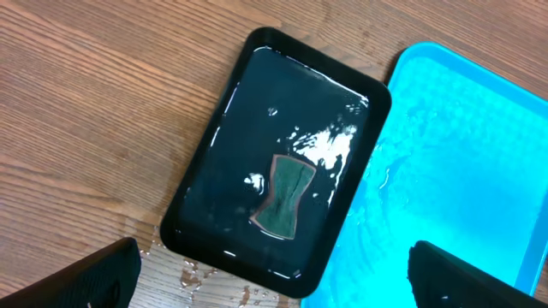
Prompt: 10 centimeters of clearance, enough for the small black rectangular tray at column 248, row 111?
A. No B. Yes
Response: A. No

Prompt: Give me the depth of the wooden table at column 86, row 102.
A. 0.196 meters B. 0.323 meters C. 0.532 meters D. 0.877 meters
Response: B. 0.323 meters

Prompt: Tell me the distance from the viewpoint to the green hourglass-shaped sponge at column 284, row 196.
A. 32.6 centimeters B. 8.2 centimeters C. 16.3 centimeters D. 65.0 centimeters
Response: A. 32.6 centimeters

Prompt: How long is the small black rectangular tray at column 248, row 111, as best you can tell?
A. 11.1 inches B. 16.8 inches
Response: A. 11.1 inches

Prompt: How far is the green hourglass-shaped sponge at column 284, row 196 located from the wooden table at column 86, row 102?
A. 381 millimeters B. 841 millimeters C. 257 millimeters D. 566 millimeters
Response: C. 257 millimeters

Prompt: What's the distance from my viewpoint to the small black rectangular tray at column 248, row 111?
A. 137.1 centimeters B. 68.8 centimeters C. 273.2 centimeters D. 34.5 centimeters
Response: D. 34.5 centimeters

